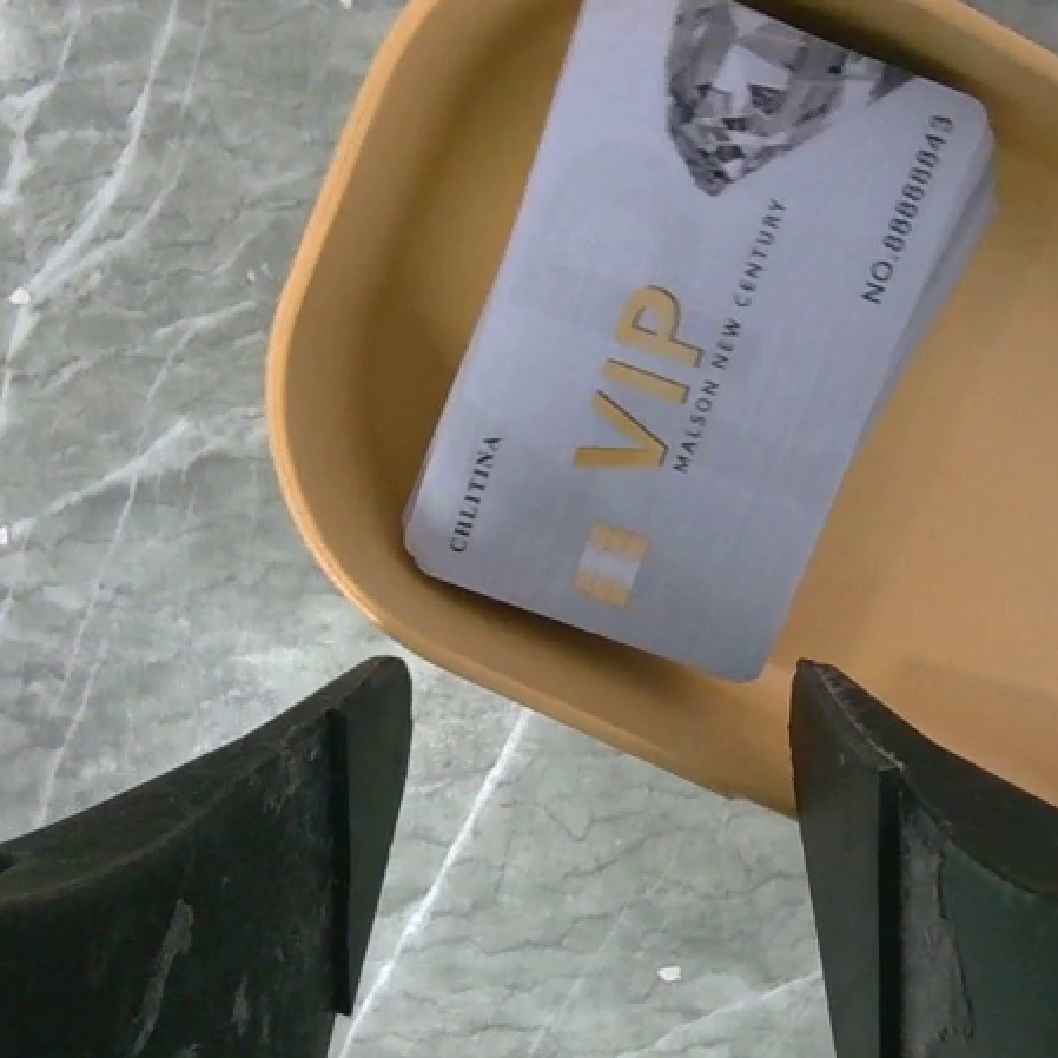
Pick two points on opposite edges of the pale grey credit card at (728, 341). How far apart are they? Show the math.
Physical span ≈ 5.5 cm
Opposite edges: (503, 263), (884, 395)
Span in the image = √((884 − 503)² + (395 − 263)²) = 403 px
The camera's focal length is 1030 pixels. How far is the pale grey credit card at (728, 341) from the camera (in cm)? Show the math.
Depth = focal length × physical span / span in the image = 1030 × 5.5 / 403 = 14.1 cm
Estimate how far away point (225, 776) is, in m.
0.099
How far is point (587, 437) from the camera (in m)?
0.144
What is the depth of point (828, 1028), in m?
0.203
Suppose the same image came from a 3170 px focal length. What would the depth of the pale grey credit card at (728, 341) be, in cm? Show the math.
Depth = focal length × physical span / span in the image = 3170 × 5.5 / 403 = 43.3 cm
